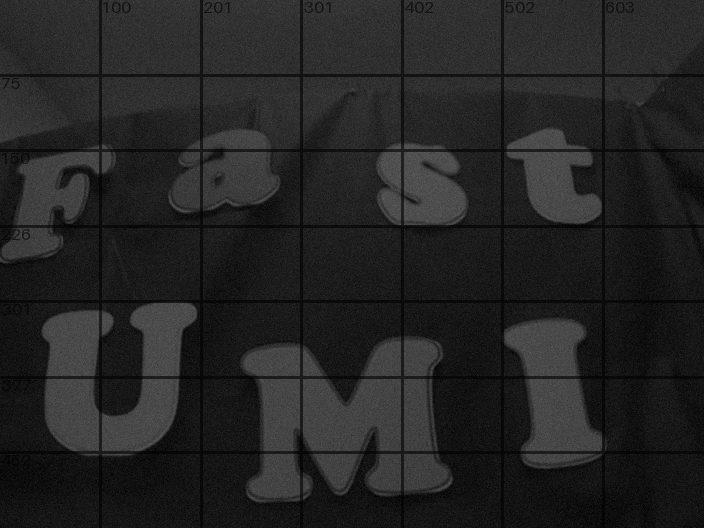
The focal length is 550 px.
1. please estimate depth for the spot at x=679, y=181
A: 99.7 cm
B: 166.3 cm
A
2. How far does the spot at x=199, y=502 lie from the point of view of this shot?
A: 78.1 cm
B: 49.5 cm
A
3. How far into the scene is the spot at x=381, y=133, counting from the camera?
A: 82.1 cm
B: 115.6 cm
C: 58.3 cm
B
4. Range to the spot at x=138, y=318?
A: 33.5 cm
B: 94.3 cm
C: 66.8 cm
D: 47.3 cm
B
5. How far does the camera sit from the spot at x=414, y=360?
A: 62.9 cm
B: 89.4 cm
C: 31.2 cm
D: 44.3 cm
B
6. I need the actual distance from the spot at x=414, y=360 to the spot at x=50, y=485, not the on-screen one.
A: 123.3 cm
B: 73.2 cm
B
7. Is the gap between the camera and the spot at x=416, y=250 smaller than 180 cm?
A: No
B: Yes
B
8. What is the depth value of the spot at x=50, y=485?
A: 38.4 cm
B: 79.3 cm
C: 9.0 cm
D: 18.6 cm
B
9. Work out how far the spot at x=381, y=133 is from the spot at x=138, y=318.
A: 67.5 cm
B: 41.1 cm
A
